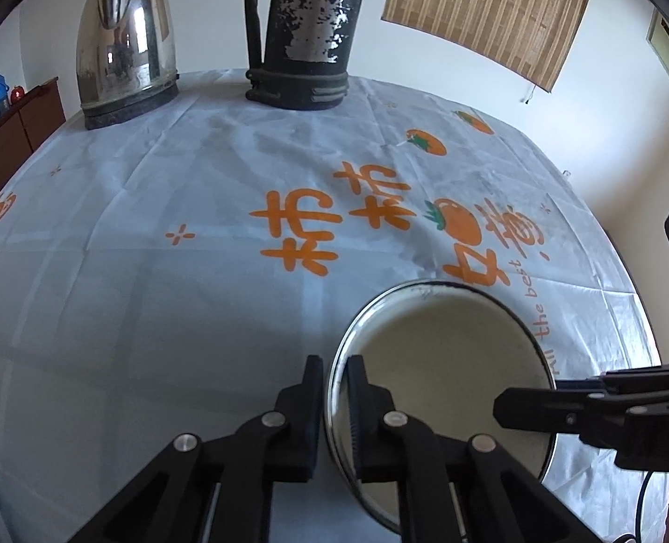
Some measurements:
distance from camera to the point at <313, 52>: 10 in
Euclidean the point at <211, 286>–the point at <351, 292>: 3 in
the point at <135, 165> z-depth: 8 in
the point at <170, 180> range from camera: 8 in
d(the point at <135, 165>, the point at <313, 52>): 9 in
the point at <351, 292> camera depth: 6 in
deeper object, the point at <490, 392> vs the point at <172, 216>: the point at <172, 216>
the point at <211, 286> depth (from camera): 6 in
